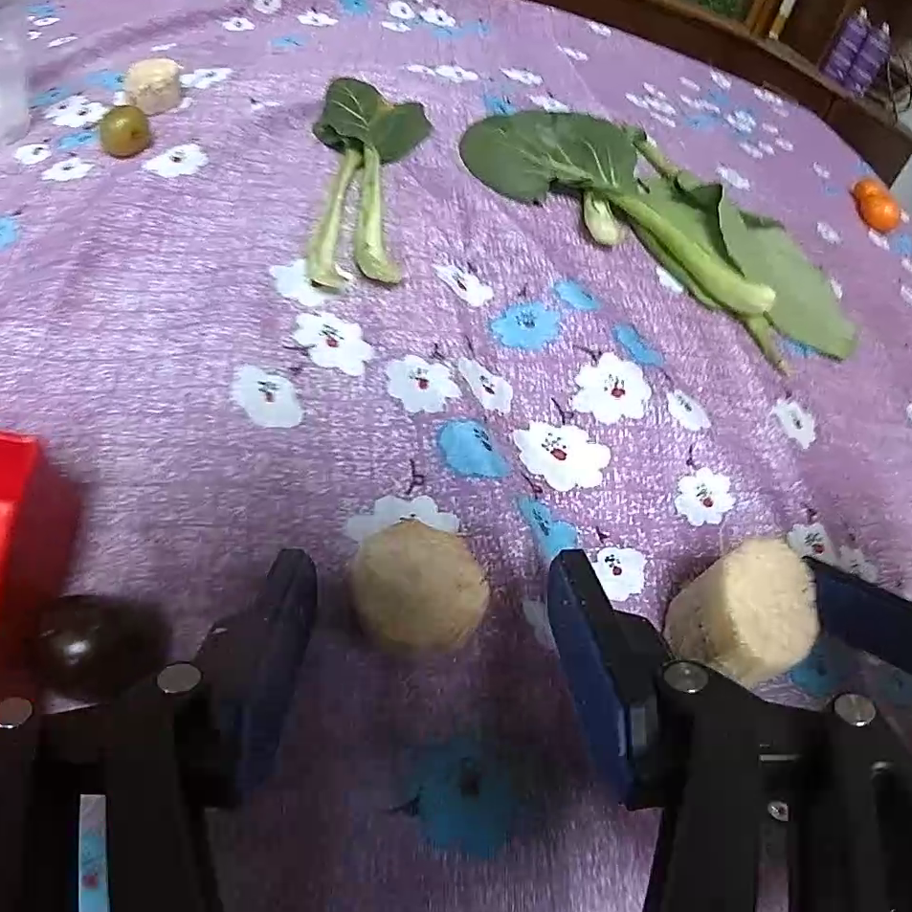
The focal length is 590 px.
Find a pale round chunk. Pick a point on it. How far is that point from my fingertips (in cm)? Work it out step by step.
Where the fingertips would meet: pixel (431, 562), depth ≈ 13.1 cm
Pale round chunk: pixel (421, 589), depth ≈ 11.7 cm
Forward = object depth - fingertip depth = 11.7 - 13.1 = -1.4 cm
Right of the fingertips ≈ -0.2 cm
Down from the fingertips ≈ 0.2 cm
Distance = √(forward² + right² + down²) = √((-1.4)² + (-0.2)² + 0.2²) = 1.4 cm
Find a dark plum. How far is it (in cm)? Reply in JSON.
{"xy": [86, 632], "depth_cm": 9.2}
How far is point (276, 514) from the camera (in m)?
0.137
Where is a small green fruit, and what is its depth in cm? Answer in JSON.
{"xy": [124, 129], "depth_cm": 20.2}
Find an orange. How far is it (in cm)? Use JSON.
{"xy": [876, 206], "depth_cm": 35.5}
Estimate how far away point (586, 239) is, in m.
0.233
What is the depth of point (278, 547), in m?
0.132
